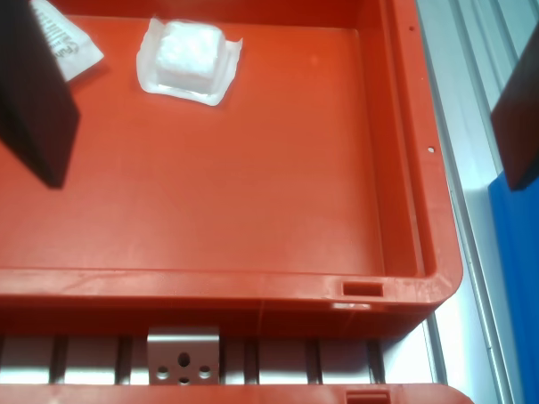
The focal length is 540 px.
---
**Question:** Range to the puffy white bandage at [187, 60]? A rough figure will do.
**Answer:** 42 cm

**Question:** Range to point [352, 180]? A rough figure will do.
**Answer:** 41 cm

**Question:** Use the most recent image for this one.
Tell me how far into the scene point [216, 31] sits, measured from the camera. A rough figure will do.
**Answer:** 44 cm

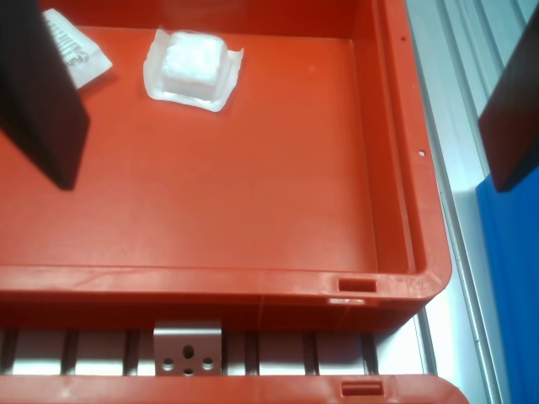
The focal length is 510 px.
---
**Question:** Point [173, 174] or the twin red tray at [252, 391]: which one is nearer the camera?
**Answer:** The twin red tray at [252, 391]

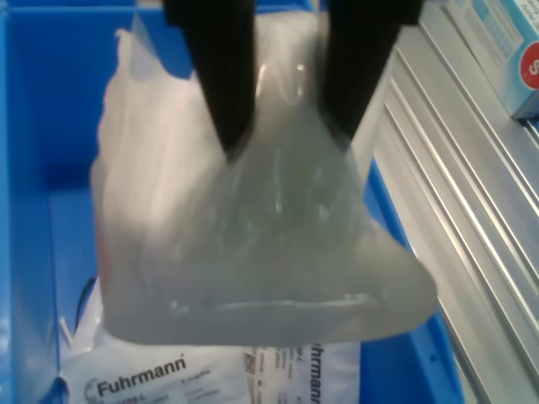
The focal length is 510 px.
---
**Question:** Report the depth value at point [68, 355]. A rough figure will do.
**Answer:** 26 cm

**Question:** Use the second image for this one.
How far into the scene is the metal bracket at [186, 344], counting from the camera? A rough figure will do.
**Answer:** 31 cm

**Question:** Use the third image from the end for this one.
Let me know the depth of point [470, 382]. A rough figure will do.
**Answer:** 35 cm

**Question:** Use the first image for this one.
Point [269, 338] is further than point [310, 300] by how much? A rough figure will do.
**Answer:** 6 cm

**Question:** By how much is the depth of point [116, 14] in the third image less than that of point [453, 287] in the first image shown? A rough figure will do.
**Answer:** 5 cm

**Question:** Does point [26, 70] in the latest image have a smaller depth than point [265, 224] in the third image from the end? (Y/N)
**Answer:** Y

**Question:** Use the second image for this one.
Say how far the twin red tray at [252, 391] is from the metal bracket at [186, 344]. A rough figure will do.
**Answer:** 7 cm

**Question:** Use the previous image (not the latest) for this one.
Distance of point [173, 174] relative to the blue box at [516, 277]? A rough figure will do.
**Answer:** 26 cm

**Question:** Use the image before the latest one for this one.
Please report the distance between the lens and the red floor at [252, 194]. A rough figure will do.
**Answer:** 40 cm

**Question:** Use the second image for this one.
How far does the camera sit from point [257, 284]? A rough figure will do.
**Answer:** 29 cm

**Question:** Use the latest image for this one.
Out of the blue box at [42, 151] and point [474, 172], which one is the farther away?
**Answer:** Point [474, 172]

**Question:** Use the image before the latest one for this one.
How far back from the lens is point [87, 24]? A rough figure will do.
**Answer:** 47 cm

